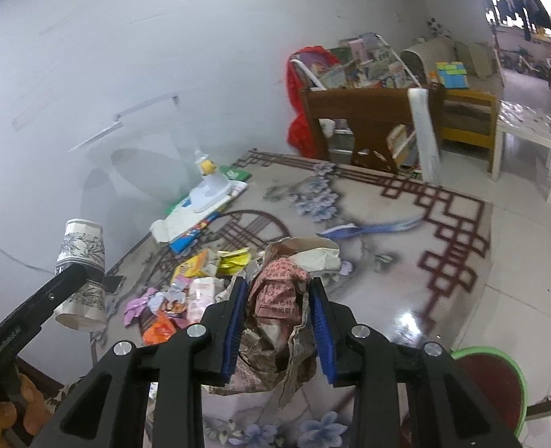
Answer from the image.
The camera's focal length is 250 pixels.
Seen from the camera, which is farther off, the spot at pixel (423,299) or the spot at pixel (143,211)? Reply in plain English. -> I'd go with the spot at pixel (143,211).
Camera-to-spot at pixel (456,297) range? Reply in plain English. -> I'd estimate 10.9 in.
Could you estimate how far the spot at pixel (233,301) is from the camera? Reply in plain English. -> It's 3.9 in away.
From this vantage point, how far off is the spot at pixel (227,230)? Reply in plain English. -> Roughly 25.1 in from the viewpoint.
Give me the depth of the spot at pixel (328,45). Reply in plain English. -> The spot at pixel (328,45) sits about 43.1 in away.
